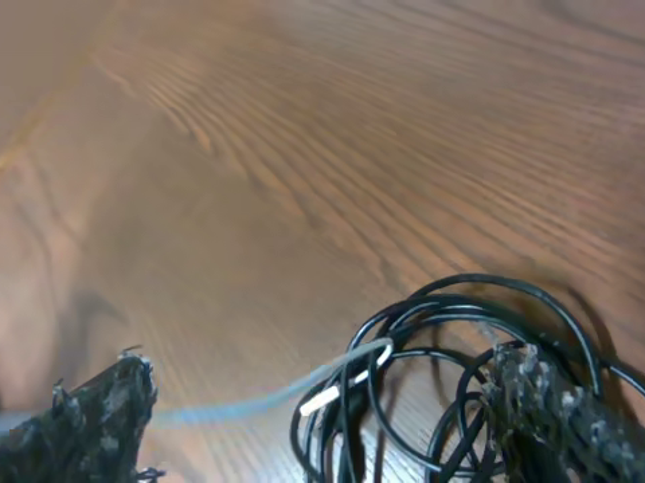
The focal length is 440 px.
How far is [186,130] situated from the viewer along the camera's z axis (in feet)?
1.636

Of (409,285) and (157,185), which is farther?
(157,185)

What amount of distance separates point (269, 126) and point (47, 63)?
579 millimetres

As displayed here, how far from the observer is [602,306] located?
23.0 cm

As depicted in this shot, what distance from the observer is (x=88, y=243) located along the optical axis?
0.512m

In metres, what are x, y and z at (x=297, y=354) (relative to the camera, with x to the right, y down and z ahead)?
(-0.018, 0.080, 0.309)

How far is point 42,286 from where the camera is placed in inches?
20.78

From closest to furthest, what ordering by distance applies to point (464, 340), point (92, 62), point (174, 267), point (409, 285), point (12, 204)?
point (464, 340) → point (409, 285) → point (174, 267) → point (12, 204) → point (92, 62)

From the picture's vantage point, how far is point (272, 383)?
1.018 ft

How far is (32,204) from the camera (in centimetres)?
63.6

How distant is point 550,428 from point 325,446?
22.1 centimetres

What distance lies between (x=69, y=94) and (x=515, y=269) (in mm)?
781

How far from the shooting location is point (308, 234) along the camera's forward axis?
1.140ft

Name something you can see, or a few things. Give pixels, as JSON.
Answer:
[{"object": "white cable", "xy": [321, 400]}]

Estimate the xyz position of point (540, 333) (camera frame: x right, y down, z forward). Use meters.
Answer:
(0.113, 0.048, 0.230)

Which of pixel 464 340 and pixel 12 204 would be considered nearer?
pixel 464 340

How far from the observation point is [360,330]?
0.268 metres

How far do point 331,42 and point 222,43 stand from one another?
0.179 meters
